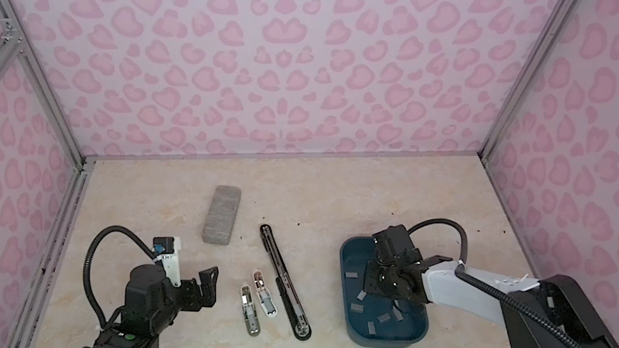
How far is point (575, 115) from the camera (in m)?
0.94
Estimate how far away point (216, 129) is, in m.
1.20
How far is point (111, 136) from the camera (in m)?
1.22
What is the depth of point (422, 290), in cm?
68.8
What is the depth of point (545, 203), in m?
1.04
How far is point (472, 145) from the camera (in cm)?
125.4
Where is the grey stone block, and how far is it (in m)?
(219, 223), 1.050 m
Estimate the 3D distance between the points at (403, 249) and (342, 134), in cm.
52.3
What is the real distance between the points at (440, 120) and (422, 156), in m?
0.12
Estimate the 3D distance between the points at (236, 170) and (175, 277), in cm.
49.3
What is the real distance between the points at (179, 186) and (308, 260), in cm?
41.6
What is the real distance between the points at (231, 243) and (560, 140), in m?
0.81
